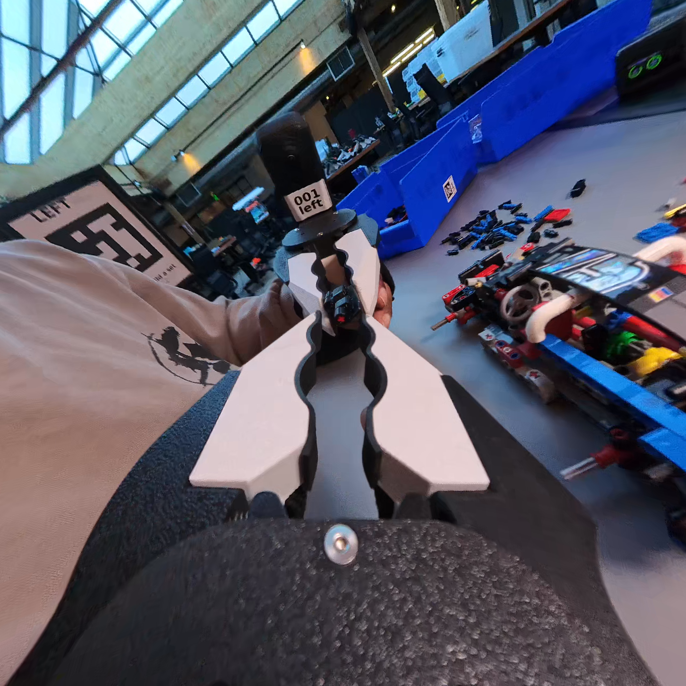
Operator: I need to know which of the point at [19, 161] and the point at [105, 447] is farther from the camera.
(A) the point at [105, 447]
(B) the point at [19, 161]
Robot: B
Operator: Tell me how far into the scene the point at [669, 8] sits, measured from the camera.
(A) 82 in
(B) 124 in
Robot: B
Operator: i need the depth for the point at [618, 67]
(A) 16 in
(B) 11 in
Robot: A
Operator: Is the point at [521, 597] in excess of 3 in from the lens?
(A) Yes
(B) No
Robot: B
